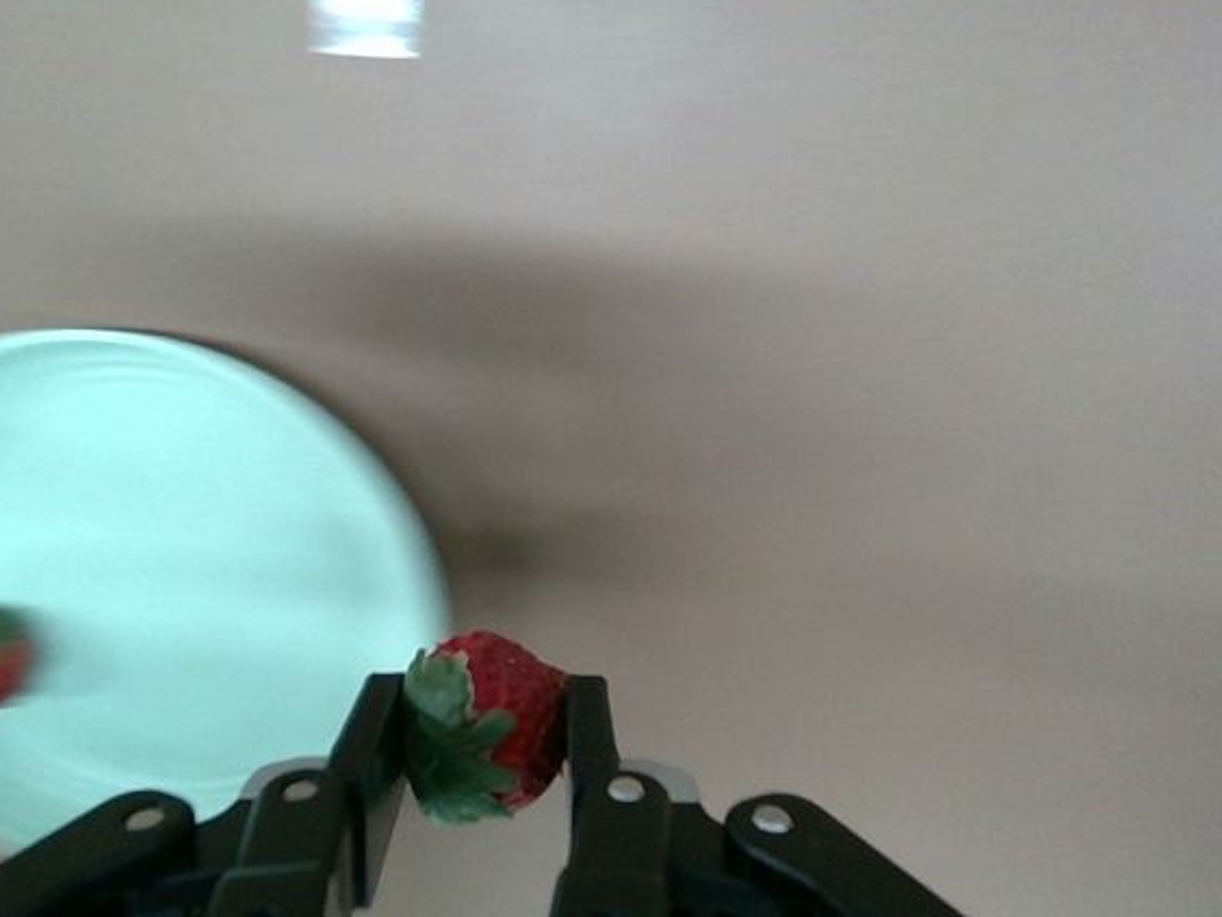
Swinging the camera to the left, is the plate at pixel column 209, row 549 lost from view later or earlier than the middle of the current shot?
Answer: Later
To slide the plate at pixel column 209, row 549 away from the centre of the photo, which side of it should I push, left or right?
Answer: Right
